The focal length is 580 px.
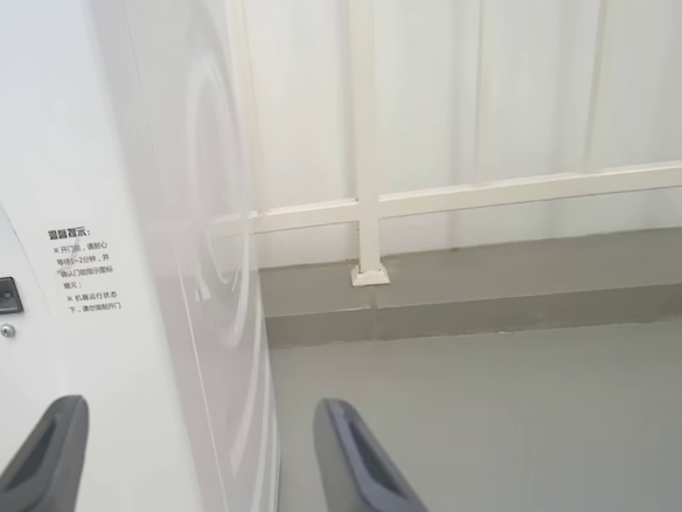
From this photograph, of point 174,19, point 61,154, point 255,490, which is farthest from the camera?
point 255,490

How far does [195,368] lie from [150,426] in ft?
0.169

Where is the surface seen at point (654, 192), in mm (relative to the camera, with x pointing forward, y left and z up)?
(1344, -594, 110)

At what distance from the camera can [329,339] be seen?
3.870 feet

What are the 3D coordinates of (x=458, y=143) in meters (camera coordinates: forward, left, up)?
(1.234, -0.209, 0.203)

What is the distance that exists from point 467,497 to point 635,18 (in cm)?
86.3

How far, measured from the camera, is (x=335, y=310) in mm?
1165

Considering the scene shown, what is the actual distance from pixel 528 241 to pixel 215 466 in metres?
1.114

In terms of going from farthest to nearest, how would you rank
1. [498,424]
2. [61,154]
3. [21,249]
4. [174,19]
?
[498,424], [174,19], [21,249], [61,154]

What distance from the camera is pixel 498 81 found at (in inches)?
47.29

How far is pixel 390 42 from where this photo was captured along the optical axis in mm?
1169

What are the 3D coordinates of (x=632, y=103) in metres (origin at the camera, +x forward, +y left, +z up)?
(1.230, -0.495, 0.255)

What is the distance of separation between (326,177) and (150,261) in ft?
3.182

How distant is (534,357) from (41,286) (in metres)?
0.953

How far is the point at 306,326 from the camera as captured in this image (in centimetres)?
116.8

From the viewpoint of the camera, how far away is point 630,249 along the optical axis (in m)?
1.315

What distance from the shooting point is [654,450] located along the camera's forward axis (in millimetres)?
842

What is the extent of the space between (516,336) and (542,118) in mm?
397

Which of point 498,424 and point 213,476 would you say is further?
point 498,424

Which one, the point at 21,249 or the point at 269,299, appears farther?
the point at 269,299

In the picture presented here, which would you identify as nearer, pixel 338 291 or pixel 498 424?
pixel 498 424

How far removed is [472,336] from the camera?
117.1 cm

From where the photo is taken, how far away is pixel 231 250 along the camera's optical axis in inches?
20.22
